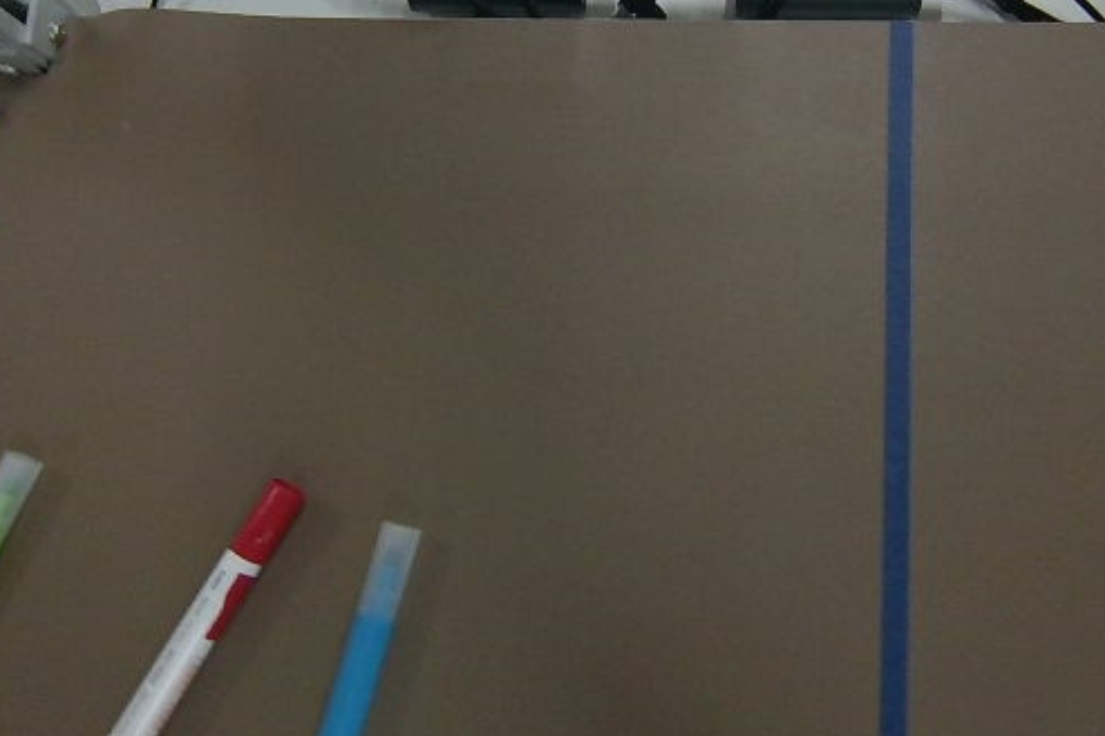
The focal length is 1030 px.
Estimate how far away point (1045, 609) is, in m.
0.388
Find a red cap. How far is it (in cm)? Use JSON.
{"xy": [282, 499], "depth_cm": 40.5}
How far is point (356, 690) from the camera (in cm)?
38.8
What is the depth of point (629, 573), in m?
0.401
